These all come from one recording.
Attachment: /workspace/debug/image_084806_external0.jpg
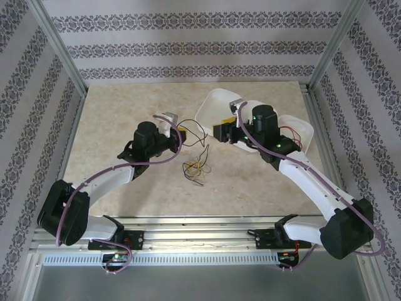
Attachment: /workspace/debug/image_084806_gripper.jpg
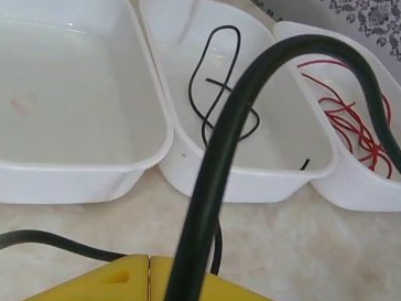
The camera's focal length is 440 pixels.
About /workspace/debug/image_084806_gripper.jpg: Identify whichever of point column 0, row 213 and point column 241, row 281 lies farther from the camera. Point column 241, row 281
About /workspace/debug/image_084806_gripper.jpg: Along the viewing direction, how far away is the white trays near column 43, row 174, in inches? 10.4 inches
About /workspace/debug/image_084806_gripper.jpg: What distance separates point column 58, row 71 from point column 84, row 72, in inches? 1.0 inches
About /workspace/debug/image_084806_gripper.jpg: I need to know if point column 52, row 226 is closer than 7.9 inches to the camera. No
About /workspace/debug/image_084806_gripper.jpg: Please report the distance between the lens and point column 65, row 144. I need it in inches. 13.9 inches
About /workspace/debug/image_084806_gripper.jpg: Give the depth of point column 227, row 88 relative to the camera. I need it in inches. 19.8 inches
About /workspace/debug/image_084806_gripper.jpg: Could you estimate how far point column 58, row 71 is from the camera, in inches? 15.8 inches
